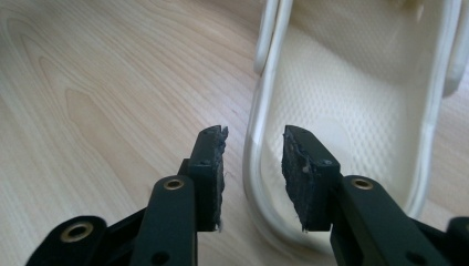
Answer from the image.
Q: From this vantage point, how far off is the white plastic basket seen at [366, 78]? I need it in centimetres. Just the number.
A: 17.6
